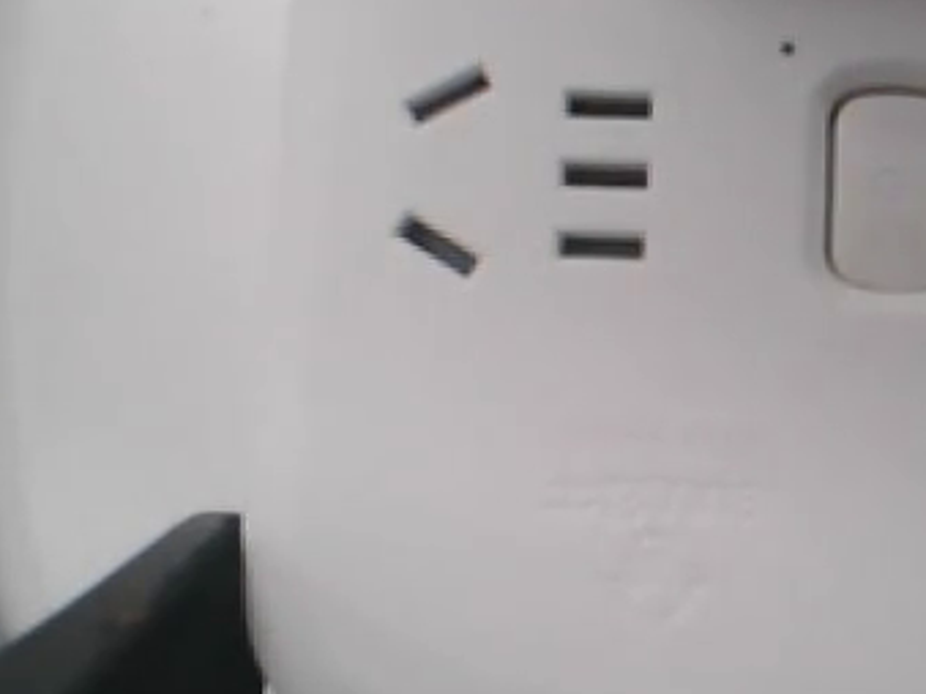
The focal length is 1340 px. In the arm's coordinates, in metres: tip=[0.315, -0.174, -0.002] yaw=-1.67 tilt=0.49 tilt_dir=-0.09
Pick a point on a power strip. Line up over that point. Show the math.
Power strip: at (667, 430)
Spot straight below the gripper: (661, 658)
Error right in the picture: about 0.000 m
Error up in the picture: about 0.020 m
Picture right, in the arm's axes = (cos(yaw), sin(yaw)) = (cos(-1.67), sin(-1.67)) = (-0.099, -0.995)
Picture up, in the arm's axes = (-sin(yaw), cos(yaw)) = (0.995, -0.099)
Move = error right * picture right + error up * picture up = 0.000 * (-0.099, -0.995) + 0.020 * (0.995, -0.099) = (0.020, -0.002) m
New position = tip + move = (0.315, -0.174) + (0.020, -0.002) = (0.335, -0.176) m
Length of the move = sqrt(0.020^2 + (-0.002)^2) = 0.02010 m
Lined up to begin with (within 0.02 m)? 0.02010 >= 0.02, so no
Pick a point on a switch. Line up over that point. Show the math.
Switch: at (894, 140)
Spot straight below the gripper: (661, 658)
Error right in the picture: about 0.020 m
Error up in the picture: about 0.044 m
Picture right, in the arm's axes = (cos(yaw), sin(yaw)) = (cos(-1.67), sin(-1.67)) = (-0.099, -0.995)
Picture up, in the arm's axes = (-sin(yaw), cos(yaw)) = (0.995, -0.099)
Move = error right * picture right + error up * picture up = 0.020 * (-0.099, -0.995) + 0.044 * (0.995, -0.099) = (0.042, -0.024) m
New position = tip + move = (0.315, -0.174) + (0.042, -0.024) = (0.357, -0.198) m
Length of the move = sqrt(0.042^2 + (-0.024)^2) = 0.048 m
Lined up to begin with (within 0.02 m)? 0.048 >= 0.02, so no
